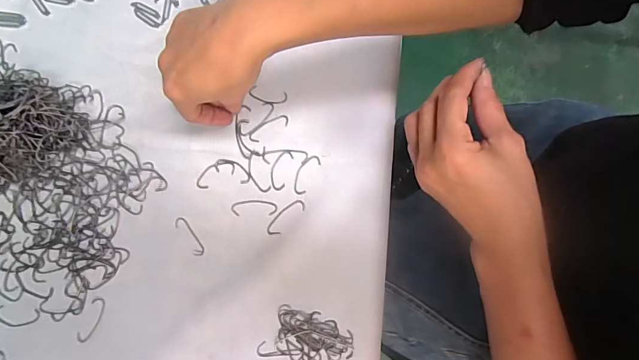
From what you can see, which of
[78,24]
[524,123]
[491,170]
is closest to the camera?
[491,170]

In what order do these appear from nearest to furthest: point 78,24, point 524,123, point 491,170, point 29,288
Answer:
point 491,170
point 29,288
point 78,24
point 524,123

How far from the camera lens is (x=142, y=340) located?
1.054 ft

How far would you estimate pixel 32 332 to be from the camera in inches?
12.77

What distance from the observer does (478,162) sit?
23.6cm

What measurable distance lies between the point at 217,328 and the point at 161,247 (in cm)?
8.6

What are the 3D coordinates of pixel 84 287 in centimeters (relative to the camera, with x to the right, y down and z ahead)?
(-20.1, 9.2, 33.2)

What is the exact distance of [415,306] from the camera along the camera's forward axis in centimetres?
38.7

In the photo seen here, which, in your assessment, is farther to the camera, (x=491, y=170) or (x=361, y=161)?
(x=361, y=161)

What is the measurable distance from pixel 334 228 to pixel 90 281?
21.6cm

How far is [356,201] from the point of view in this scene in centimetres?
35.1

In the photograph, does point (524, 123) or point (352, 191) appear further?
point (524, 123)

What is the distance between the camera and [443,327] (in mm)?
365

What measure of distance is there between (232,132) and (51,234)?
0.180 metres

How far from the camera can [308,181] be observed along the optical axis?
35.4cm

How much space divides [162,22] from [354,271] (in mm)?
307

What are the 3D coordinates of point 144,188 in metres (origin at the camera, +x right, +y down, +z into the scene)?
(-0.158, 0.007, 0.352)

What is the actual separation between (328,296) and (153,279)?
0.500 ft

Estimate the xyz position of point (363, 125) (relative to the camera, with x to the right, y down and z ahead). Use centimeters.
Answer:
(4.1, -5.1, 36.2)

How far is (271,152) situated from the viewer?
0.360 meters

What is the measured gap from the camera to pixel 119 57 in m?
0.378

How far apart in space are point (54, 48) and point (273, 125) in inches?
8.96
